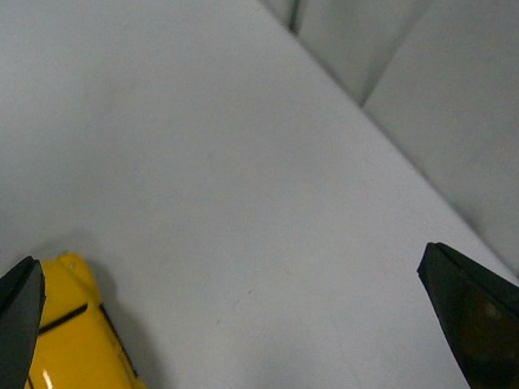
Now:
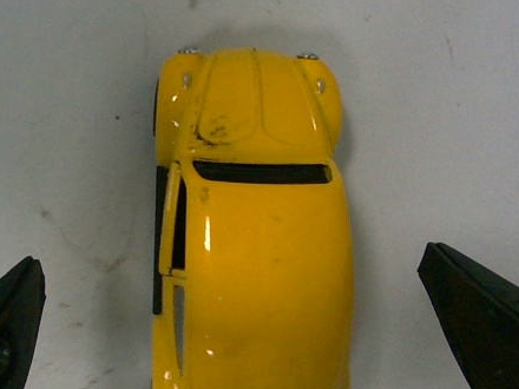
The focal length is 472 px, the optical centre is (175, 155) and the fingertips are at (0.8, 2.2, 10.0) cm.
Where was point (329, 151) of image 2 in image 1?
[89, 294]
